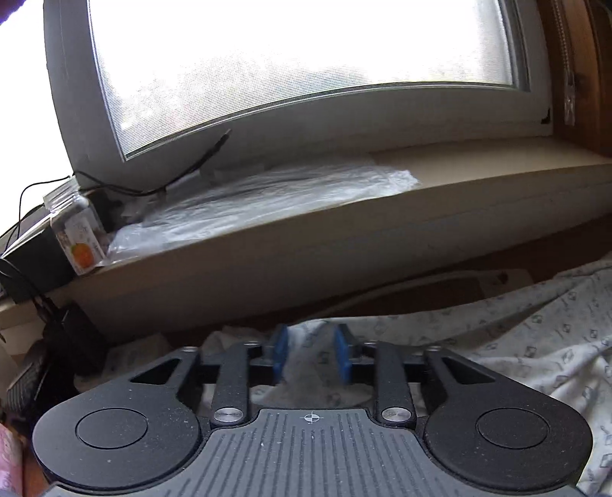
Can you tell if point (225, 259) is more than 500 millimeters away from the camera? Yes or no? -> no
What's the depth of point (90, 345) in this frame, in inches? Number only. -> 8.1
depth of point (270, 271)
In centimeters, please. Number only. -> 23.7
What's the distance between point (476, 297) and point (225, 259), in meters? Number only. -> 0.213
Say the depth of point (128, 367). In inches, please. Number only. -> 7.9
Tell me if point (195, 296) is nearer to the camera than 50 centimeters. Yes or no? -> yes
